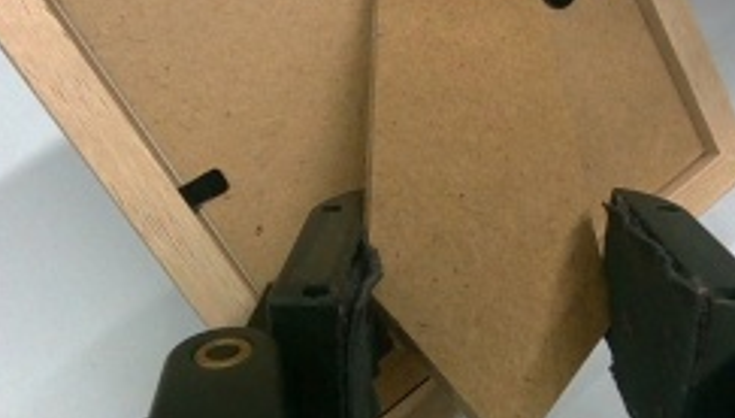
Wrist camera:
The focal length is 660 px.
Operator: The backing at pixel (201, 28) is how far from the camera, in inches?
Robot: 4.1 in.
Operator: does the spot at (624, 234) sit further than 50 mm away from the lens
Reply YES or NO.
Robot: YES.
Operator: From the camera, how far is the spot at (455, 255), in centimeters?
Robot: 8.1 cm.
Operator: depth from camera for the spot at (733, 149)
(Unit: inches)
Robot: 5.7 in.
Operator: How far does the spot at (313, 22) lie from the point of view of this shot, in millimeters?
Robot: 108 mm.
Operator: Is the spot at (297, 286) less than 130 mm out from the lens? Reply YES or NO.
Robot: YES.
